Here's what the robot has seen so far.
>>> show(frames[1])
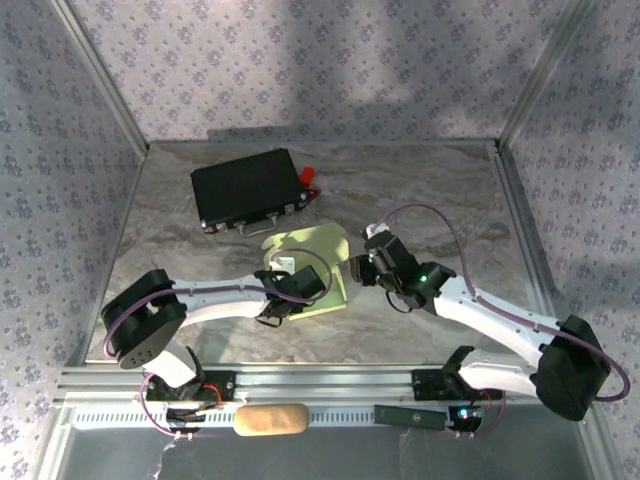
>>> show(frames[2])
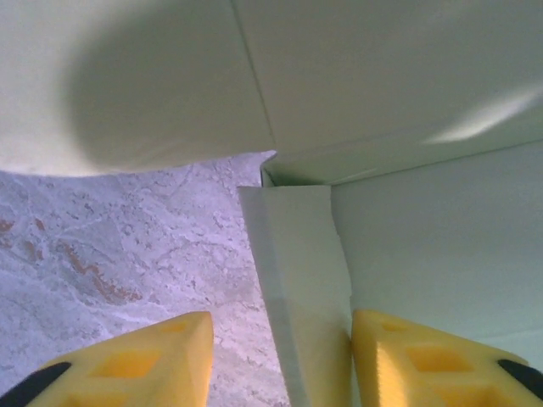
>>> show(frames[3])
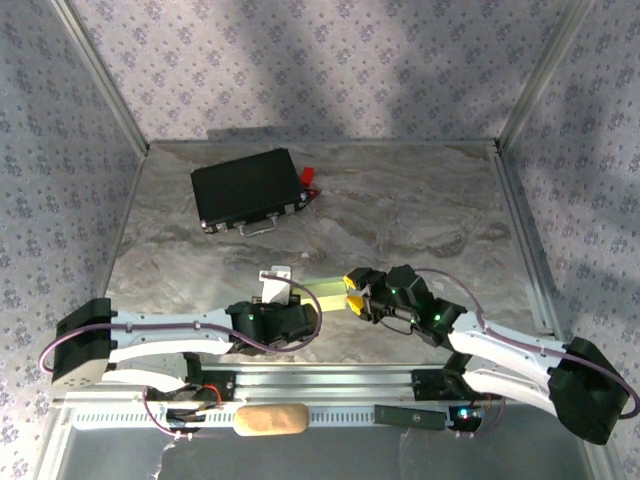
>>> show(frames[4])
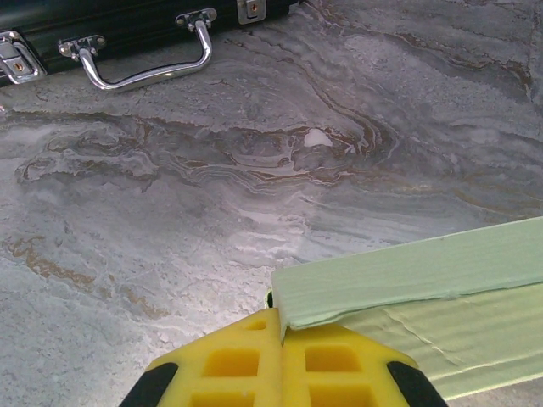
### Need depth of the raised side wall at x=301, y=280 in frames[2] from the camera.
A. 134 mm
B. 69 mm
B. 69 mm

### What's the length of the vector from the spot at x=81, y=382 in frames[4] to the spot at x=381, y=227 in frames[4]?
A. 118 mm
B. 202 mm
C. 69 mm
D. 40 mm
B. 202 mm

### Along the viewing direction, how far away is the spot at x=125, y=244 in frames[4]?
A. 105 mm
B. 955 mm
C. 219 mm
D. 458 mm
C. 219 mm

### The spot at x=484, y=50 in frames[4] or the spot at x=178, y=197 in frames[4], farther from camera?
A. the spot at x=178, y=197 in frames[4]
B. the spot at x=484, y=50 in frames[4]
B. the spot at x=484, y=50 in frames[4]

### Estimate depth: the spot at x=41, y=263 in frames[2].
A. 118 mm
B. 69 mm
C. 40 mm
A. 118 mm

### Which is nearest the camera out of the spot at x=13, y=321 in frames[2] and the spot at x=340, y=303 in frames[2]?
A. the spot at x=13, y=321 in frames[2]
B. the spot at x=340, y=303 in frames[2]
B. the spot at x=340, y=303 in frames[2]

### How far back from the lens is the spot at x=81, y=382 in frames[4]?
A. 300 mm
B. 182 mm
B. 182 mm

